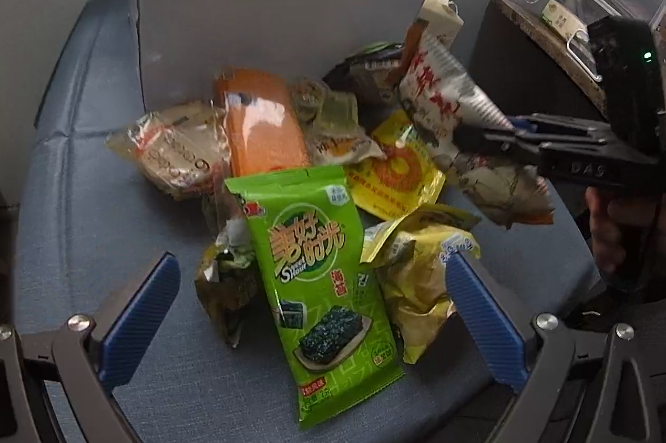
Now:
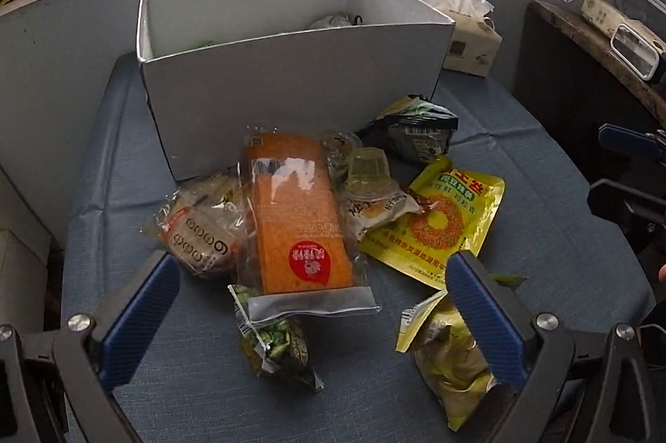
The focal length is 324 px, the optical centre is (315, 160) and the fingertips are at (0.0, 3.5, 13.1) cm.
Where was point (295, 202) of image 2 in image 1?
[267, 133]
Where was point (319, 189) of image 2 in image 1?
[289, 124]
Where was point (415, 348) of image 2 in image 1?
[378, 264]
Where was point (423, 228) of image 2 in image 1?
[386, 171]
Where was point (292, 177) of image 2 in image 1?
[264, 110]
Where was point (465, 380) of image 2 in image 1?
[427, 302]
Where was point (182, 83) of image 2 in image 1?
[172, 8]
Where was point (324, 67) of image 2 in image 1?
[304, 14]
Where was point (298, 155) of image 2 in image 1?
[269, 91]
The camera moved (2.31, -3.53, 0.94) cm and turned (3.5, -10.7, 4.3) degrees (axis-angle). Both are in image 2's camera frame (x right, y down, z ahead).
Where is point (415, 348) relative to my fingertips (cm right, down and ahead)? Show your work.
Same point in image 1: (378, 264)
Lens distortion: too large to triangulate
Depth ≈ 15.6 cm
Right of the camera ≈ 5.7 cm
Down from the camera ≈ 10.8 cm
From the fingertips = (right, down, depth) - fingertips = (5.7, 10.8, 15.6) - (0.0, 3.5, 13.1) = (5.7, 7.3, 2.5) cm
Between the fingers? no
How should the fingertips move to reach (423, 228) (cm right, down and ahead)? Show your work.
Same point in image 1: (386, 171)
Lens distortion: too large to triangulate
Depth ≈ 23.8 cm
Right of the camera ≈ 8.4 cm
Down from the camera ≈ 5.3 cm
From the fingertips = (right, down, depth) - fingertips = (8.4, 5.3, 23.8) - (0.0, 3.5, 13.1) = (8.4, 1.8, 10.7) cm
Between the fingers? no
